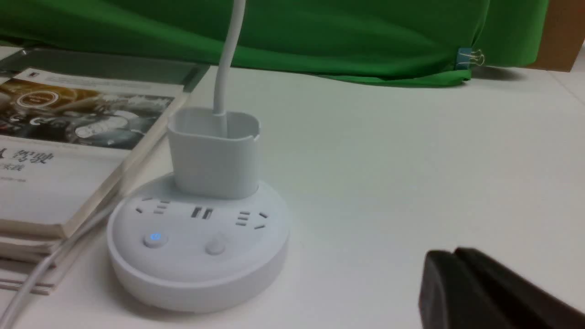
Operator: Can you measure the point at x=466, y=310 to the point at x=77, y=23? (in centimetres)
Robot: 57.3 cm
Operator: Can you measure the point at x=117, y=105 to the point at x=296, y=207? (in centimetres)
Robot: 22.3 cm
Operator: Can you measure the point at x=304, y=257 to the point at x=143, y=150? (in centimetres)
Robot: 18.2 cm
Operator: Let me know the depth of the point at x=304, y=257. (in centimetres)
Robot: 33.1 cm
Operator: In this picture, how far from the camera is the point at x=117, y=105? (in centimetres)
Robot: 43.9 cm
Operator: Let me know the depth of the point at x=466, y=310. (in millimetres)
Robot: 86 mm
